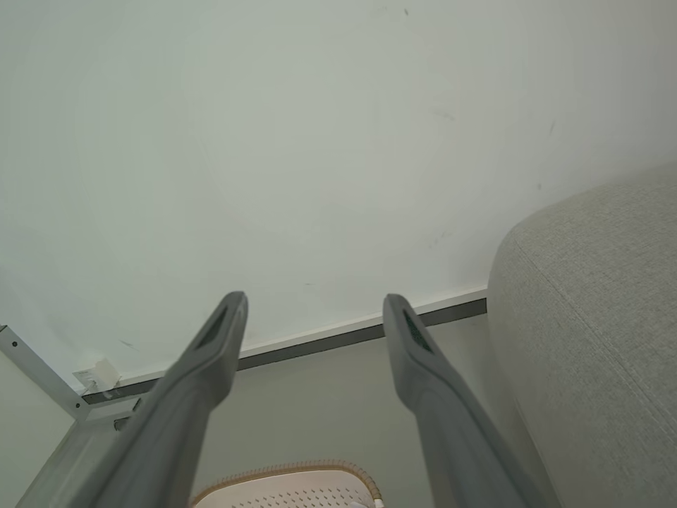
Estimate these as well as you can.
For the point at (x=252, y=400) and the basket near (x=292, y=486), which is farther from the camera? Answer: The point at (x=252, y=400)
distance camera the point at (x=51, y=83)
I need it in inches. Answer: 23.4 in
The point at (x=255, y=173) or the point at (x=242, y=377): which one is nearer the camera? Answer: The point at (x=255, y=173)
Which object has the greater depth, the point at (x=368, y=35) or the point at (x=449, y=345)? Answer: The point at (x=449, y=345)
How far does the point at (x=123, y=324) lie from the point of view of this shot, in inches? Answer: 33.5 in
If you measured straight from the point at (x=242, y=377) to the basket near (x=292, y=486) with a ruler, what would you get, in inches? Answer: 17.8 in
How much is the distance from the point at (x=51, y=83) to the point at (x=255, y=173), in inches? Answer: 15.5 in
